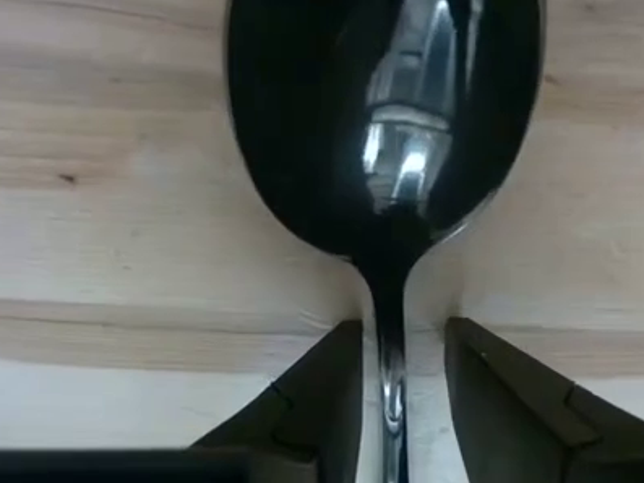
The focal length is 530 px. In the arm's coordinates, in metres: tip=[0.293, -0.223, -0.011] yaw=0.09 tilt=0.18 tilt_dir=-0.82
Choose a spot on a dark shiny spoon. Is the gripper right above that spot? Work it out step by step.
Dark shiny spoon: pixel (383, 101)
Spot straight below the gripper: (410, 343)
Error right in the picture ≈ -0.007 m
Error up in the picture ≈ 0.049 m
Picture right, in the arm's axes = (cos(yaw), sin(yaw)) = (cos(0.09), sin(0.09)) = (0.996, 0.090)
Picture up, in the arm's axes = (-sin(yaw), cos(yaw)) = (-0.090, 0.996)
Move = error right × picture right + error up × picture up = -0.007 × (0.996, 0.090) + 0.049 × (-0.090, 0.996) = (-0.011, 0.048) m
Target = tip + move = (0.293, -0.223) + (-0.011, 0.048) = (0.282, -0.175) m
Length of the move = √((-0.011)² + 0.048²) = 0.049 m
Lined up (within 0.02 m)? 0.049 ≥ 0.02, so no
